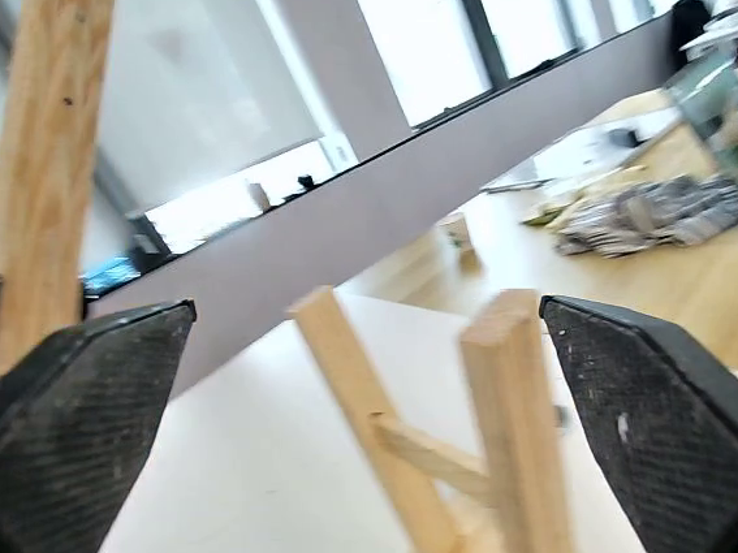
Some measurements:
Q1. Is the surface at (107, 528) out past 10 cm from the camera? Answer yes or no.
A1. no

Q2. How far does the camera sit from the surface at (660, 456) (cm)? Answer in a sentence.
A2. It's roughly 6.2 cm from the lens.

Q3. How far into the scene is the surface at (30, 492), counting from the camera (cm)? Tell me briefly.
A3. 5.1 cm, roughly.

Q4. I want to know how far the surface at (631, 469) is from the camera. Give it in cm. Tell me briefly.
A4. Looks like 6.8 cm.

